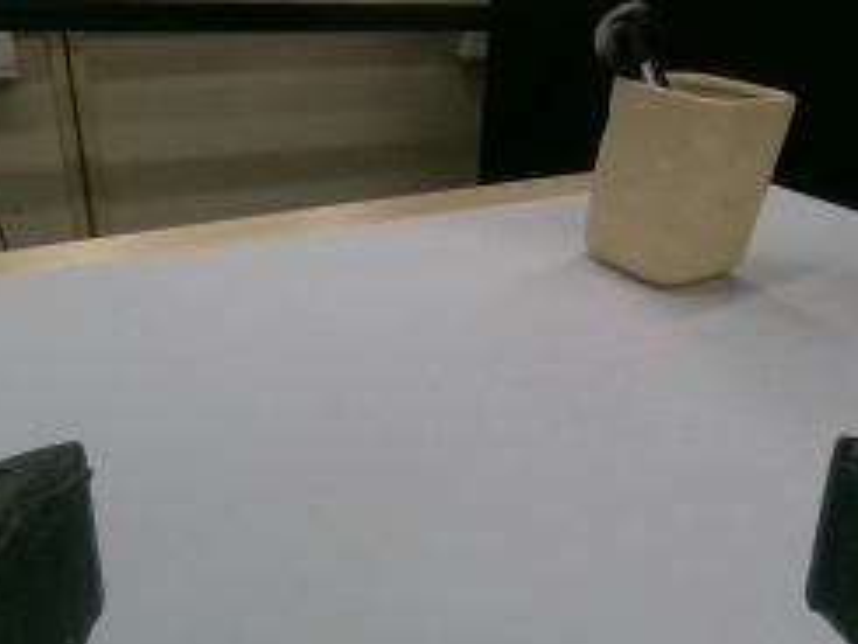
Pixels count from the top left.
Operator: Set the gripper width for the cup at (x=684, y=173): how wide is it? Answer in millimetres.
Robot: Around 97mm, I'd say.
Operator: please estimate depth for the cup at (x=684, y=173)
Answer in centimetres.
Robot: About 41.9cm.
